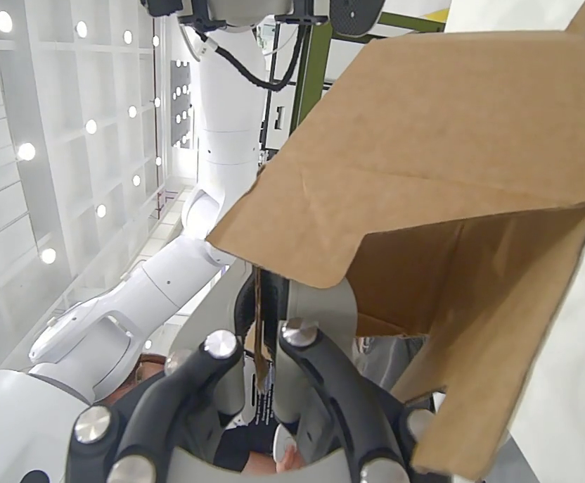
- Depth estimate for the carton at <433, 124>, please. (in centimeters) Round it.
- Close to 9 centimeters.
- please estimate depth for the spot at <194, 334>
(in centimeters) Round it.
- Roughly 9 centimeters from the viewpoint.
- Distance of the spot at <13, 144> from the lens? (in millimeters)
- It's roughly 3738 millimeters from the lens.
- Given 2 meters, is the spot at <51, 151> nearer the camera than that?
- No
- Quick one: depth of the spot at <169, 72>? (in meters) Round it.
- 5.79 meters, roughly.
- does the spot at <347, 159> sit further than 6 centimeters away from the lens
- Yes
